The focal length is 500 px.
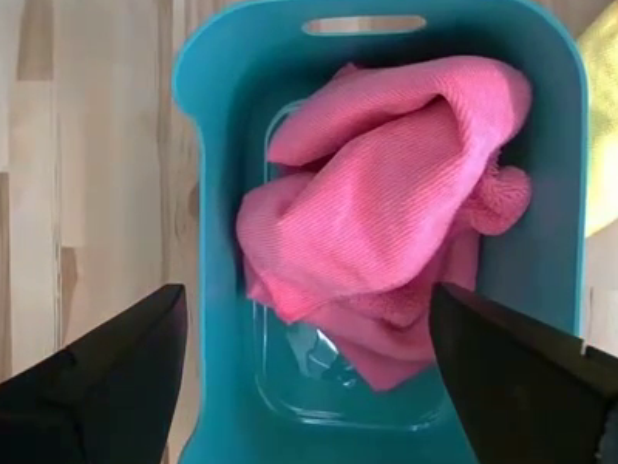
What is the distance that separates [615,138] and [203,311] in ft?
0.838

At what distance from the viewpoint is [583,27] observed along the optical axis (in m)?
0.332

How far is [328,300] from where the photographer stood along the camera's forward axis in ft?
1.020

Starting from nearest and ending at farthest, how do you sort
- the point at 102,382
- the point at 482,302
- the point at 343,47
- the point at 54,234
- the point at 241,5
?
the point at 102,382
the point at 482,302
the point at 241,5
the point at 343,47
the point at 54,234

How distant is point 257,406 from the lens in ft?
1.172

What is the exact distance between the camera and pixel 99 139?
1.195 feet

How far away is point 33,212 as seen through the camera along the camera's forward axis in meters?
0.372

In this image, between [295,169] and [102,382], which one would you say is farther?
[295,169]

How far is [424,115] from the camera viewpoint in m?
0.243

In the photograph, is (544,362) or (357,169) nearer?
(544,362)

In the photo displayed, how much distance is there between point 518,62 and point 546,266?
102 millimetres

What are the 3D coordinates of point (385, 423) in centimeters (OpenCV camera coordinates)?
(5.3, 13.5, 36.5)

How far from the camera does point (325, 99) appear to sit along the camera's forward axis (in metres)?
0.268

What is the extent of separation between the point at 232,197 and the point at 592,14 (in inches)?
10.07

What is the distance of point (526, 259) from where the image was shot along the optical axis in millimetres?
276

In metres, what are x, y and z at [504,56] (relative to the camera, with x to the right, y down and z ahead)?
(0.100, -0.090, 0.266)

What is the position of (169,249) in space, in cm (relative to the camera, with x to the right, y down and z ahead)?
(-10.5, 1.3, 36.6)

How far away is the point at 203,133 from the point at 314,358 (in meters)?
0.184

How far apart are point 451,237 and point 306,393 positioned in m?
0.152

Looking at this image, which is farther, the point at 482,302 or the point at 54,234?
the point at 54,234

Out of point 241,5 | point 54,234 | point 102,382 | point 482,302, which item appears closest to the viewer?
point 102,382

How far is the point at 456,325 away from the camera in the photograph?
0.317ft

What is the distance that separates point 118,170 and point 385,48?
0.690 ft
